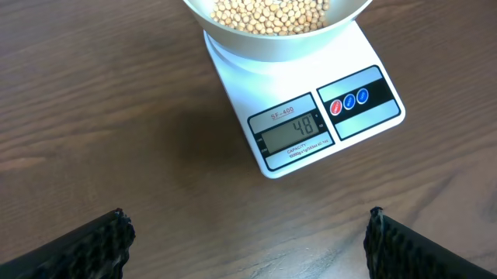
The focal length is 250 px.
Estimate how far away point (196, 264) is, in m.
0.23
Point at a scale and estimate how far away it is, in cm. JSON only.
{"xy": [314, 101], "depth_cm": 24.0}
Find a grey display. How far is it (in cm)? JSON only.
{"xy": [297, 129], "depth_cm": 23.6}
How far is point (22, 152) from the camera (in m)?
0.26
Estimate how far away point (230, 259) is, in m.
0.23
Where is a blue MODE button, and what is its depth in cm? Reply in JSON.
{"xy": [363, 94], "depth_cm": 24.2}
